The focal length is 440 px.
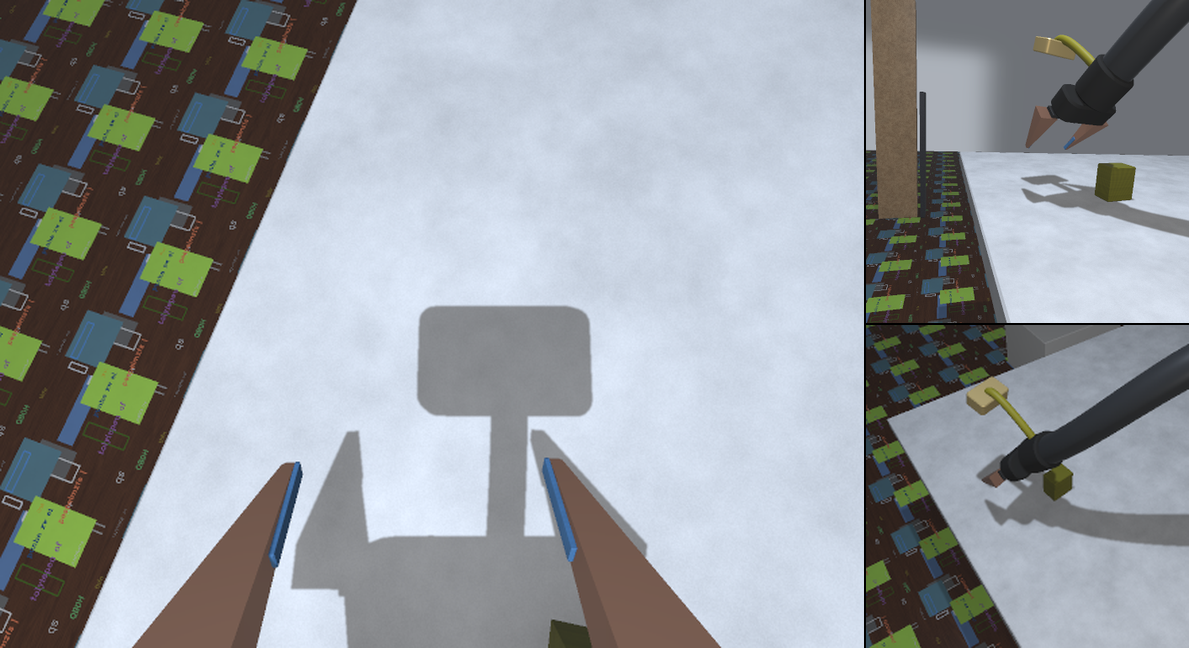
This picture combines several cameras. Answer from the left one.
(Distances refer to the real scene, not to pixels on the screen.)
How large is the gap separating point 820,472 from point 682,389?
0.227ft

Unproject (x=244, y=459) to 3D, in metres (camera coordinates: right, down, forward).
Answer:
(-0.091, 0.066, 0.217)

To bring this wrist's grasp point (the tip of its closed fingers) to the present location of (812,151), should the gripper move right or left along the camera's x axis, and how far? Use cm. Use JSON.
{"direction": "right", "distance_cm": 20.6}

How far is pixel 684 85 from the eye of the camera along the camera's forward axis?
9.82 inches

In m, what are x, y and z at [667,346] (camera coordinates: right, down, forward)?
(0.116, 0.011, 0.220)

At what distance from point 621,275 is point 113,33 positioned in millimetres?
1514

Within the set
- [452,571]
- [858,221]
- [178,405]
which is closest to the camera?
[452,571]

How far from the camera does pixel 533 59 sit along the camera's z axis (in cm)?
25.8

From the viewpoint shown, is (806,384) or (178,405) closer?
(806,384)

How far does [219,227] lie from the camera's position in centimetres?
103.4

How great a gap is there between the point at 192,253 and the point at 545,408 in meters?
1.032

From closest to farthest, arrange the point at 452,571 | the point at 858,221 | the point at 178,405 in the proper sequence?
1. the point at 452,571
2. the point at 858,221
3. the point at 178,405

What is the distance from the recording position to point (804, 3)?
257mm

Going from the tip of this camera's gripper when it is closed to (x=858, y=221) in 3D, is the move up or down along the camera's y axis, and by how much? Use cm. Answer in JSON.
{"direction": "up", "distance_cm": 9.9}

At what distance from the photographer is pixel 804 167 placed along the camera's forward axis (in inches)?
9.30

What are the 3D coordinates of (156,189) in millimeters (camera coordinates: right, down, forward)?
(-661, -325, 1064)

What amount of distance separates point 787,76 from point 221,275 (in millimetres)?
1018

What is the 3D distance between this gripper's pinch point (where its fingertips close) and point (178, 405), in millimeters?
980

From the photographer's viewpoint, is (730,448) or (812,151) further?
(812,151)

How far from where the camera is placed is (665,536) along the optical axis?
0.202m

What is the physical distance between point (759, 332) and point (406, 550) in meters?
0.200

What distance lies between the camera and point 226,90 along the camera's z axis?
3.652 ft

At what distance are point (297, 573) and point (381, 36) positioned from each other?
11.63 inches

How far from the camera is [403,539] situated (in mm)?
206

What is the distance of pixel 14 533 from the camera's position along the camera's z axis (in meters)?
0.911

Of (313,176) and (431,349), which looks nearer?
(431,349)

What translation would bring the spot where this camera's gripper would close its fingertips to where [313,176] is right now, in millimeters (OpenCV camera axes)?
(-63, -129, 103)
